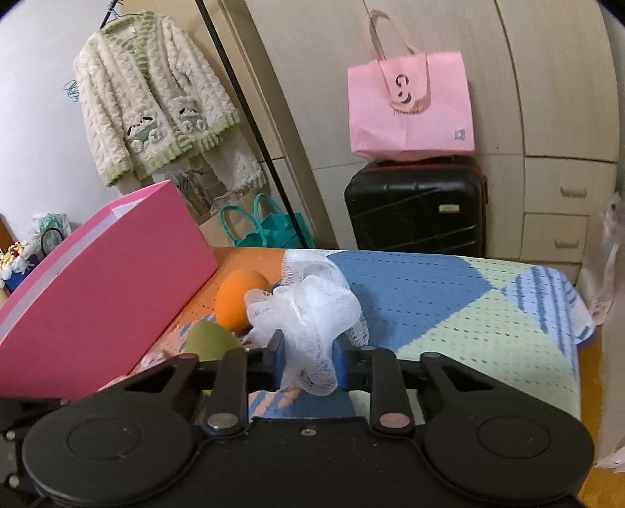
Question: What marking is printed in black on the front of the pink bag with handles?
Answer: A simple smiley-like face

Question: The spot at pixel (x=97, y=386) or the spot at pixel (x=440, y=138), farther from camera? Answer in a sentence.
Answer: Between the spot at pixel (x=97, y=386) and the spot at pixel (x=440, y=138), the object deeper in the scene is the spot at pixel (x=440, y=138).

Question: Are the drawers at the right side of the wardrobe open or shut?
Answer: Shut

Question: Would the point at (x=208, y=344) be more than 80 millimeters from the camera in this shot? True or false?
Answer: True

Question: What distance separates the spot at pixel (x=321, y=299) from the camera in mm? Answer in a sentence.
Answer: The spot at pixel (x=321, y=299) lies at roughly 141 millimeters from the camera.

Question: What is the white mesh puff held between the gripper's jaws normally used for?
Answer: It is normally used for lathering soap and scrubbing the body while washing.

